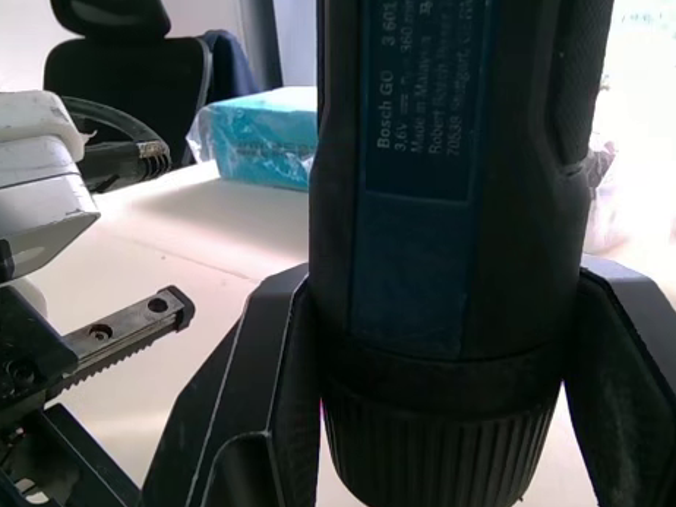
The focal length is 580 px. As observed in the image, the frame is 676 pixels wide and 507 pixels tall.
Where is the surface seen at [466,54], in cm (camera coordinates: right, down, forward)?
(1.3, -2.1, 6.0)

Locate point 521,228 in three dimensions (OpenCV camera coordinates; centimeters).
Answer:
(2.1, -0.3, 6.5)

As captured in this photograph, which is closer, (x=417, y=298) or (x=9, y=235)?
(x=417, y=298)

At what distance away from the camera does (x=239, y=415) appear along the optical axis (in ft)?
0.200

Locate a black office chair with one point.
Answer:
(132, 31)

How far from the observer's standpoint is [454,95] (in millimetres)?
61

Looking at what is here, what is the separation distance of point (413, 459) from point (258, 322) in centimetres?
3.0

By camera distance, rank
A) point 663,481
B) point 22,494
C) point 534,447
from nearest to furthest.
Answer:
point 663,481 < point 534,447 < point 22,494

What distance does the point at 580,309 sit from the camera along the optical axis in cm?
7.7

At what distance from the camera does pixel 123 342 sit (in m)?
0.159

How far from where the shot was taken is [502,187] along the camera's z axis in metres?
0.063

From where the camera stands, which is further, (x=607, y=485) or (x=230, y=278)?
(x=230, y=278)

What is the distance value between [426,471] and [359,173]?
0.044 meters

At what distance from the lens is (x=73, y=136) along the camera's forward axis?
115 mm

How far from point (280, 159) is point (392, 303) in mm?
605

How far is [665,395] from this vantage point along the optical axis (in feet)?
0.190

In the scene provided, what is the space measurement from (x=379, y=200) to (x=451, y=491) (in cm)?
4.5

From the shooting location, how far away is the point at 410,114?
0.063m
